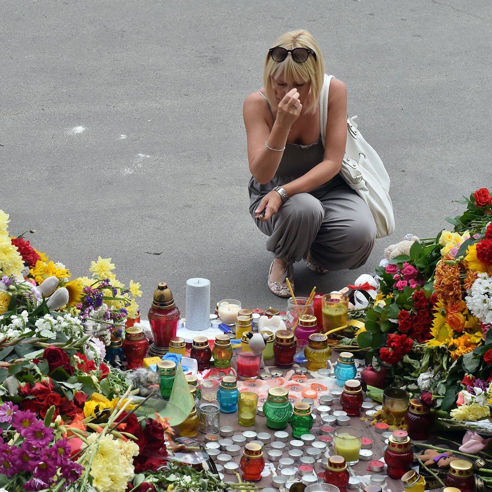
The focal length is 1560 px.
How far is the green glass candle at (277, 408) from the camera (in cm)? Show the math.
Edge pixels: (277, 387), (277, 429)
Actual span ~ 15.2 cm
Span in pixels = 429 - 387 = 42 px
Depth = focal length * actual span / span in pixels = 1560 * 15.2 / 42 = 564.6 cm
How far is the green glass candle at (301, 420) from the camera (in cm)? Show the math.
Edge pixels: (295, 404), (299, 438)
Actual span ~ 12.2 cm
Span in pixels = sqrt((299 - 295)**2 + (438 - 404)**2) = 34 px
Depth = focal length * actual span / span in pixels = 1560 * 12.2 / 34 = 559.8 cm
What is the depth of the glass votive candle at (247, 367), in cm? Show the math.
Edge pixels: (244, 351), (244, 380)
Actual span ~ 11.7 cm
Span in pixels = 380 - 351 = 29 px
Depth = focal length * actual span / span in pixels = 1560 * 11.7 / 29 = 629.4 cm
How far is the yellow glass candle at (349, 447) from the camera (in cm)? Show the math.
Edge pixels: (347, 426), (347, 462)
Actual span ~ 11.9 cm
Span in pixels = 462 - 426 = 36 px
Depth = focal length * actual span / span in pixels = 1560 * 11.9 / 36 = 515.7 cm
